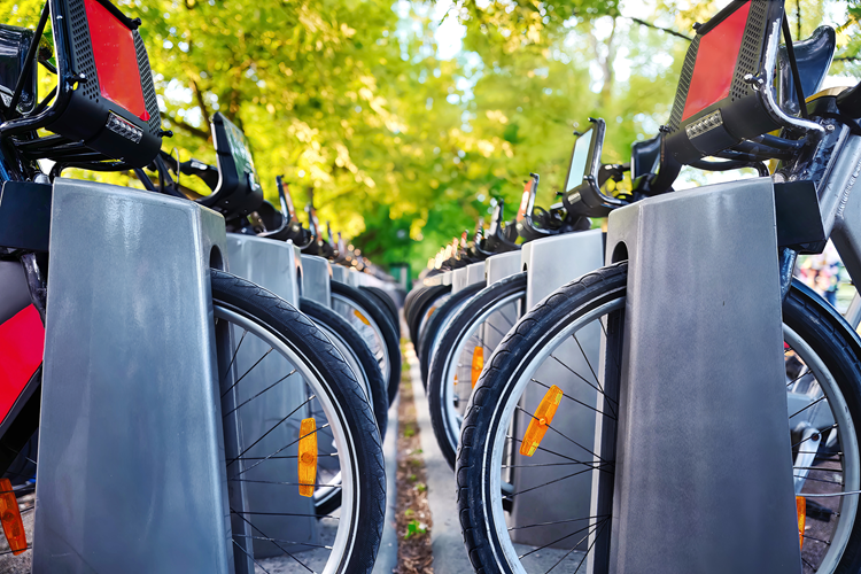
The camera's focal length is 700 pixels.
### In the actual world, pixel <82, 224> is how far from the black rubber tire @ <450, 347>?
954 millimeters

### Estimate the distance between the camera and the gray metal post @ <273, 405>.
1507 millimeters

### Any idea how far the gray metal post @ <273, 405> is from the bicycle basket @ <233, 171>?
599 millimeters

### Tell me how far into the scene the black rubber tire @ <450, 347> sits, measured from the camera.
1760 millimeters

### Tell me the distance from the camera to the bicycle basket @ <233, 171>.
1723 millimeters

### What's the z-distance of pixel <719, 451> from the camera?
1014 millimeters

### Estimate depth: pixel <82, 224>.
1028 millimeters

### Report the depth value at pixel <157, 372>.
1039 millimeters

